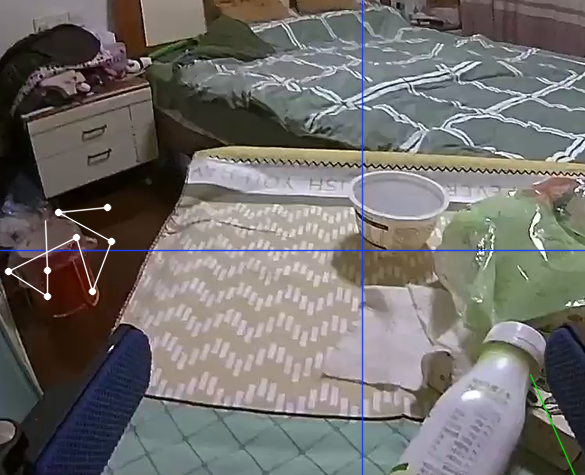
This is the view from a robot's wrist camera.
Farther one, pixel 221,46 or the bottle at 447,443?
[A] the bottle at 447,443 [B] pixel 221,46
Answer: B
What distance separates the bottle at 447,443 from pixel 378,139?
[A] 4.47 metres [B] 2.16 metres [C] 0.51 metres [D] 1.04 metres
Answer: D
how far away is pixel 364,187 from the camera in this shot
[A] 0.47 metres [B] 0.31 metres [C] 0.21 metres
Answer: A
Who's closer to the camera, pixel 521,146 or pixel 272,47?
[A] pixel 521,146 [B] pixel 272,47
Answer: A
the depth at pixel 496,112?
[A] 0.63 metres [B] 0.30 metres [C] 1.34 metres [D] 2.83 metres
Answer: C
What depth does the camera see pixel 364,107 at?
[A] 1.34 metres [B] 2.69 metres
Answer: A
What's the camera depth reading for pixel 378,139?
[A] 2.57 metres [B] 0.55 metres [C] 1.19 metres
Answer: C
